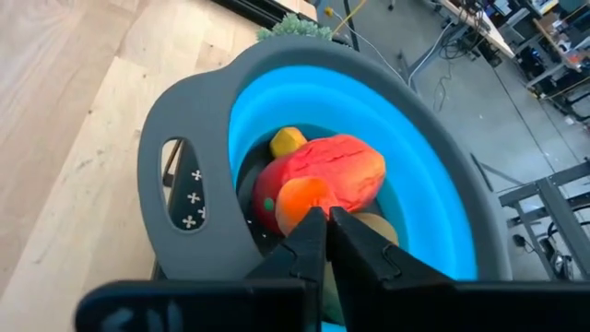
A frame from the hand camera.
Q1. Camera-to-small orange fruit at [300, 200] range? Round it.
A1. ~12 cm

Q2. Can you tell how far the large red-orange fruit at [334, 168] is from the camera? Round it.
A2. ~17 cm

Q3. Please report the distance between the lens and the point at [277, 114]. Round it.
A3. ~20 cm

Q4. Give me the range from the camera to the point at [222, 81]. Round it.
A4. ~13 cm

